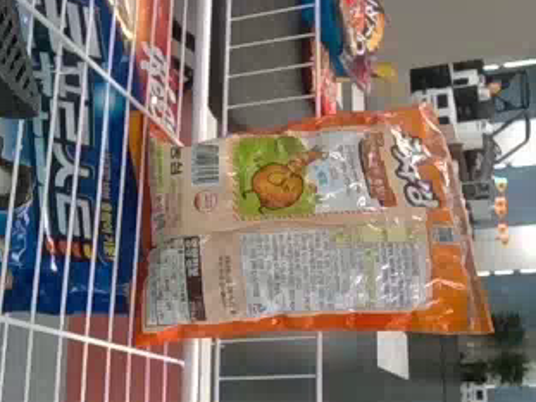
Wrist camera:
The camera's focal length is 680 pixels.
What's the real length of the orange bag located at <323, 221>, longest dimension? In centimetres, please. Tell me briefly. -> Around 20.4 cm, longest side.
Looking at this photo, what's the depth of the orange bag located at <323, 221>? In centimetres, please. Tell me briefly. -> Depth: 42.3 cm.
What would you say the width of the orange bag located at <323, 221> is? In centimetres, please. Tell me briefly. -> Looks like 14.4 cm.
